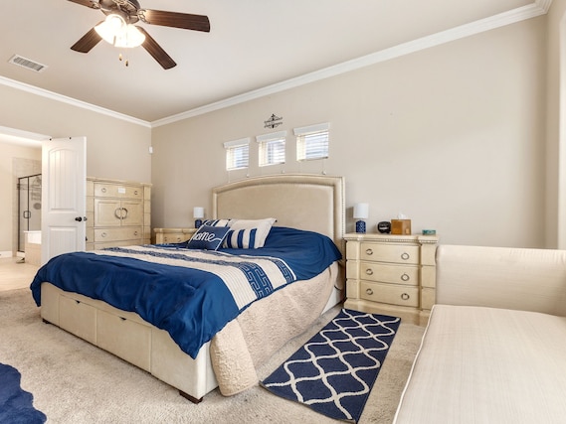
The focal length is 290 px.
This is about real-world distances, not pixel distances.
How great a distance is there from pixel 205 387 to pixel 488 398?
4.34 feet

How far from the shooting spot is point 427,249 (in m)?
2.70

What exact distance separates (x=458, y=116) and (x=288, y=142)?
1.92 meters

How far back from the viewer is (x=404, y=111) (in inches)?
125

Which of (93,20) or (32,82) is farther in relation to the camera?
(32,82)

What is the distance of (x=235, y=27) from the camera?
2.74 metres

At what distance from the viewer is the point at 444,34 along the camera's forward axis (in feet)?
9.75

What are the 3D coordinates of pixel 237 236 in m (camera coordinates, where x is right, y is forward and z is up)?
(-0.51, 3.20, -0.28)

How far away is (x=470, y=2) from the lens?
2.55m

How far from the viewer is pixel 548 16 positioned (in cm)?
260

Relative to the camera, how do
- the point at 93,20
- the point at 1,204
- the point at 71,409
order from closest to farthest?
the point at 71,409, the point at 93,20, the point at 1,204

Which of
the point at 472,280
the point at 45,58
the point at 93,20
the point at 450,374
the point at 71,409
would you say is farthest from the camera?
the point at 45,58

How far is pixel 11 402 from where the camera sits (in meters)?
1.50

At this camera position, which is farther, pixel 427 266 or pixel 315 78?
pixel 315 78

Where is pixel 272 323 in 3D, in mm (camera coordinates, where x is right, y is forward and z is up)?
(-78, 1994, -767)

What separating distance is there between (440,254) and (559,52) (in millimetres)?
1941

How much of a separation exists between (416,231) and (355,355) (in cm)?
158

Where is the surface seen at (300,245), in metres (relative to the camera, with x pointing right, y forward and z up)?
(0.18, 2.97, -0.35)

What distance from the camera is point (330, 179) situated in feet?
11.2

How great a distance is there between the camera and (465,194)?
9.49 ft

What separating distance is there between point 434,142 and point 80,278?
11.3 feet

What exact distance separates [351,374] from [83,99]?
17.0 feet

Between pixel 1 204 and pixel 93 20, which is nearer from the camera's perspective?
pixel 93 20
